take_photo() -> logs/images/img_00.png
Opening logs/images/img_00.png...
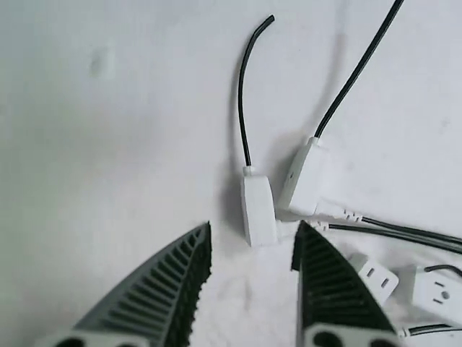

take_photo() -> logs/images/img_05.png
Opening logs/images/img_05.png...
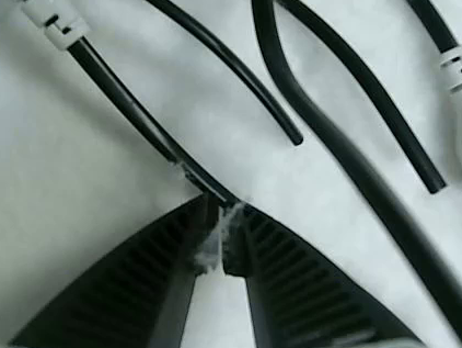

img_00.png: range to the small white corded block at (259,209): 219 mm.
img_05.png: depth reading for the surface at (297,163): 136 mm.
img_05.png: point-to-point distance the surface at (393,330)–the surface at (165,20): 97 mm.
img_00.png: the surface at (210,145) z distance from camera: 252 mm.
